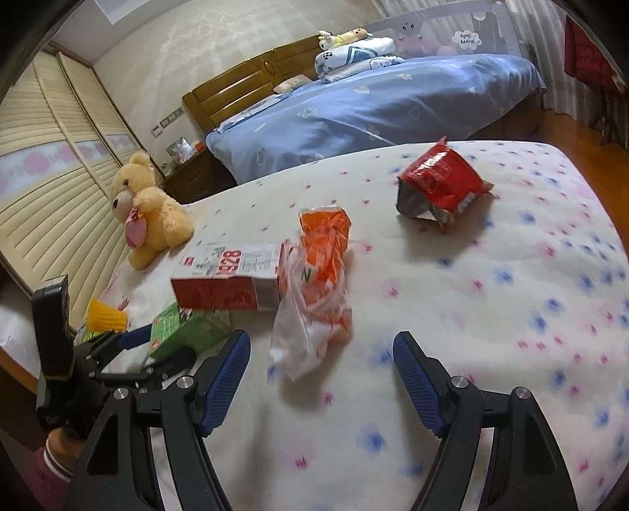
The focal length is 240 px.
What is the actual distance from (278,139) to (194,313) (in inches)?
16.13

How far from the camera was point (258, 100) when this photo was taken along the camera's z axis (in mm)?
1814

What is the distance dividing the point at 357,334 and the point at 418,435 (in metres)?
0.072

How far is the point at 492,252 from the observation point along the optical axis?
0.132m

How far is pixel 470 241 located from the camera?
5.73 inches

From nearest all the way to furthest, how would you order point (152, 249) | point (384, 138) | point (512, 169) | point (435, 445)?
point (435, 445)
point (512, 169)
point (152, 249)
point (384, 138)

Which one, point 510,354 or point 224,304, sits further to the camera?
point 224,304

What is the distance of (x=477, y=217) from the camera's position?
0.153 metres

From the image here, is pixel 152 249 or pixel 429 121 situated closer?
pixel 152 249

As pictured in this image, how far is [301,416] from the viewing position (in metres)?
0.124

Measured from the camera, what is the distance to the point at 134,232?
33.1 cm

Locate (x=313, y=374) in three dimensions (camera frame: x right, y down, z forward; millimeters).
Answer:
(-3, 63, 139)

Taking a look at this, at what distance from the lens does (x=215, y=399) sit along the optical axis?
74mm

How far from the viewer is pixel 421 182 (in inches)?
5.62

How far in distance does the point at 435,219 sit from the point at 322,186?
0.158 metres

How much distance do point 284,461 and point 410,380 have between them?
3.44 inches

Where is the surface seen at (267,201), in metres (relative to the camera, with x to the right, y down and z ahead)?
(-0.070, -0.097, 0.319)

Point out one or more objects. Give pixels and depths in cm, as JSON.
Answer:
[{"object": "red carton", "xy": [232, 281], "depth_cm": 15.7}, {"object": "wrapper", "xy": [322, 283], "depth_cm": 13.5}]
